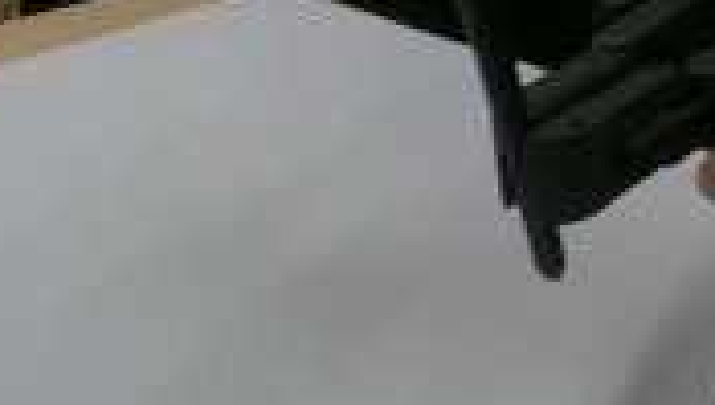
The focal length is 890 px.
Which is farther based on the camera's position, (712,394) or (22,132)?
(22,132)

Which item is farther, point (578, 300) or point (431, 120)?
point (431, 120)

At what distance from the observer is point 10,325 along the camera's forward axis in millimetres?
298

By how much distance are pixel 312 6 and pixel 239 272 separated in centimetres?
34.8

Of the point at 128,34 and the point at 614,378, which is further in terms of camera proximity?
the point at 128,34

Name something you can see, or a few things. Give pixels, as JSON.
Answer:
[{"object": "pen", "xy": [484, 38]}]

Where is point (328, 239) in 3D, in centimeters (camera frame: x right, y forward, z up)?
(-1.4, 38.3, -1.6)

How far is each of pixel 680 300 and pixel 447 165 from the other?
128 millimetres

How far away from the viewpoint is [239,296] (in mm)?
336

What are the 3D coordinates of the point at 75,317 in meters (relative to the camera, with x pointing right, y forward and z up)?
(-0.102, 0.309, -0.041)

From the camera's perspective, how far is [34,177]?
0.39 metres

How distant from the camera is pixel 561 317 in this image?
362 mm

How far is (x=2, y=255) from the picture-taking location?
332 millimetres

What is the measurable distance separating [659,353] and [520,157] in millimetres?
190

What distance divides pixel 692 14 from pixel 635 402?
0.15 metres

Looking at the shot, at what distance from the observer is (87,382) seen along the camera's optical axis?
281 millimetres

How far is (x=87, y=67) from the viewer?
1.652 feet

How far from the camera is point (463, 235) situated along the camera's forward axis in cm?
40.3
